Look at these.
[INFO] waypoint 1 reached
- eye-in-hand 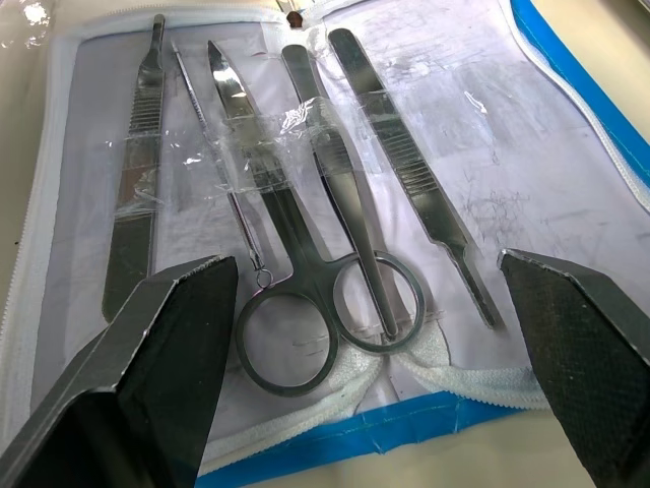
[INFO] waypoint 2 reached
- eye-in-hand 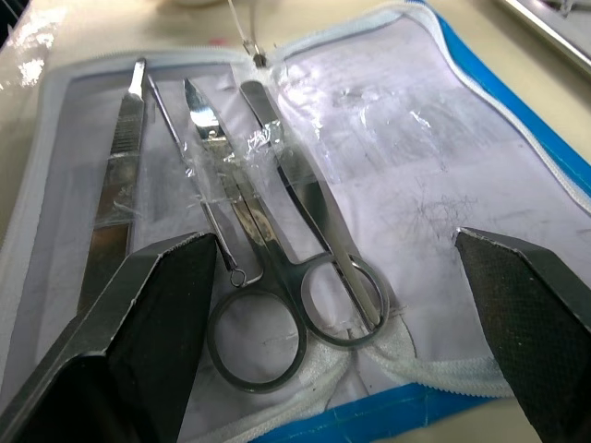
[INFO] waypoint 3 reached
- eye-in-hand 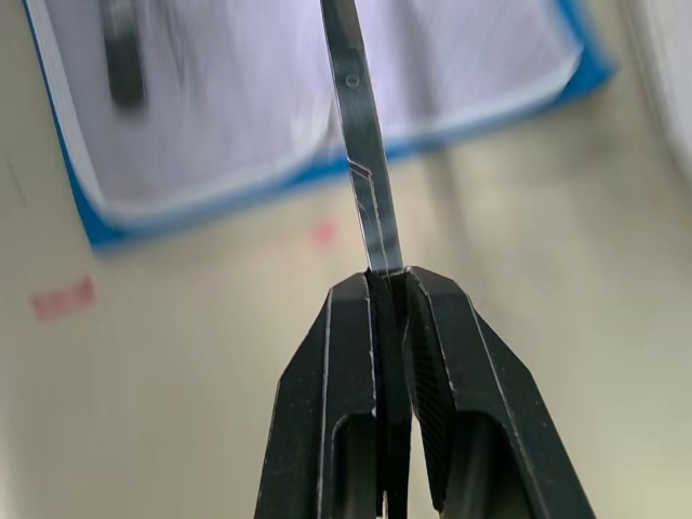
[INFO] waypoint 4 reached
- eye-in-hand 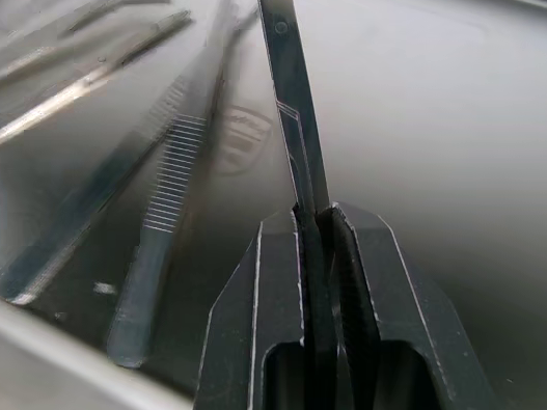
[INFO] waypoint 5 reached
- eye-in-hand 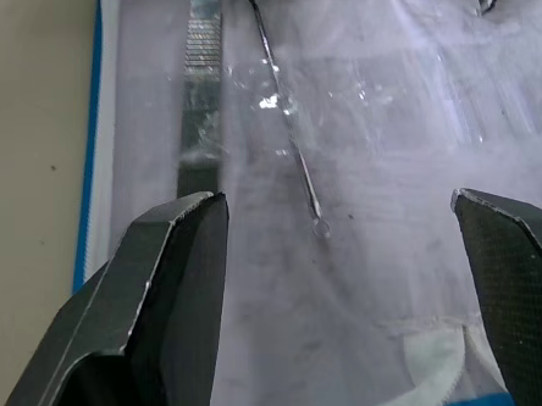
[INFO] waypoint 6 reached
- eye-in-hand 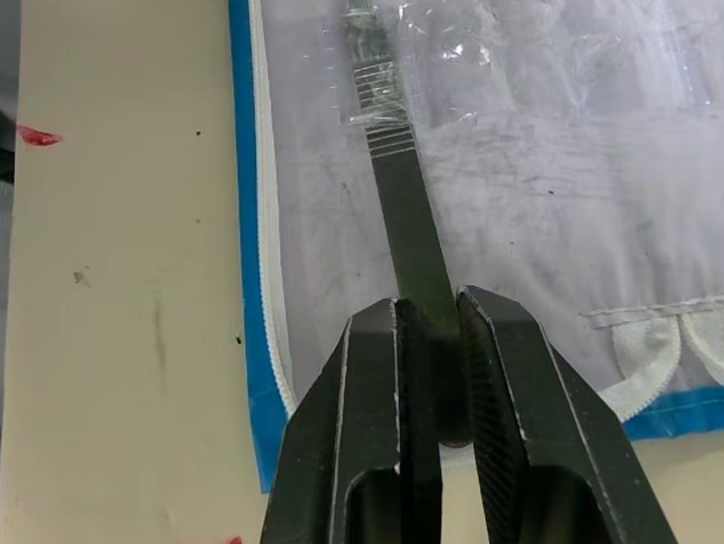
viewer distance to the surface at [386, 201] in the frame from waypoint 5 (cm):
12.7
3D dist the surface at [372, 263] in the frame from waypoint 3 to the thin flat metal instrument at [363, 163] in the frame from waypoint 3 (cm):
2.3
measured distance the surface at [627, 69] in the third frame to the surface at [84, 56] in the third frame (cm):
19.5
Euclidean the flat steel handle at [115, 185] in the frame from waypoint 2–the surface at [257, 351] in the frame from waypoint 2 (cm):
7.6
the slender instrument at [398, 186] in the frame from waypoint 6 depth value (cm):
11.7
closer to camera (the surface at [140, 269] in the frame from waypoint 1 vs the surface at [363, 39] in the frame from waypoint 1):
surface at [140, 269] in the frame from waypoint 1
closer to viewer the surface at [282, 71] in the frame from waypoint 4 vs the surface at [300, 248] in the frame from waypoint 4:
surface at [300, 248] in the frame from waypoint 4
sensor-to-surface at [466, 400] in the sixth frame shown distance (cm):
9.9
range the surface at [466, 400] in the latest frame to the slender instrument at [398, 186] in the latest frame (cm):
4.8
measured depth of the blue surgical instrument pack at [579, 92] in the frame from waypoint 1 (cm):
13.5
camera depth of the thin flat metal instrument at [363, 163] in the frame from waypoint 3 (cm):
9.7
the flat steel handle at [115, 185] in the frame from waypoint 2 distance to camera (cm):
12.6
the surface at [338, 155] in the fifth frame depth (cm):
13.2
